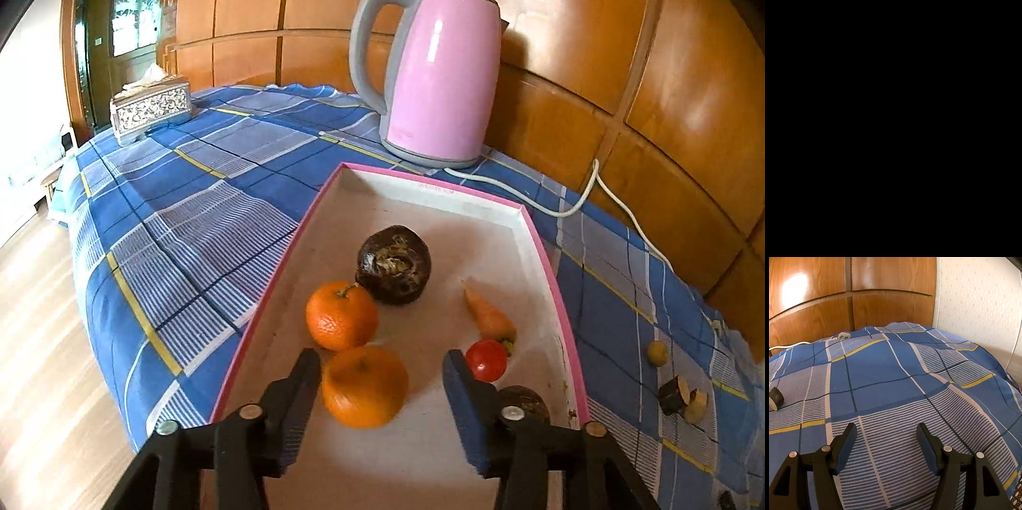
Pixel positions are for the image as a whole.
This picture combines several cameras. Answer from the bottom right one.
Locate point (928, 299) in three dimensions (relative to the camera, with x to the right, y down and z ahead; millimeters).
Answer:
(167, -407, 456)

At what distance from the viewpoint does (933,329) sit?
0.422 meters

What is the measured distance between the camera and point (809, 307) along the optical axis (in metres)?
0.285

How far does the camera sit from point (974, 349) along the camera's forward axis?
1.100ft

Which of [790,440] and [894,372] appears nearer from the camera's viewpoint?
[790,440]

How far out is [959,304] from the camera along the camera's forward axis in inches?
14.37

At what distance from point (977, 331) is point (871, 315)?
0.413 metres

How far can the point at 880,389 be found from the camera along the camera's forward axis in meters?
0.169

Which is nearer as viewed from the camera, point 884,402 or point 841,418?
point 841,418

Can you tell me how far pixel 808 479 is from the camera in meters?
0.061

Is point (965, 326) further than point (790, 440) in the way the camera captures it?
Yes

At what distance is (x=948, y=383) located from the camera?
16.8cm

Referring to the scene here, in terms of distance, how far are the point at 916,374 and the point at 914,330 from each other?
0.286 m

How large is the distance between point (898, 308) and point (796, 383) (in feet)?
1.515

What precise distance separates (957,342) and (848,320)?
41.3cm

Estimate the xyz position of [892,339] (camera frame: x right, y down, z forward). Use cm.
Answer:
(-0.8, -13.0, 33.6)

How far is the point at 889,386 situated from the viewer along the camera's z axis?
0.177m
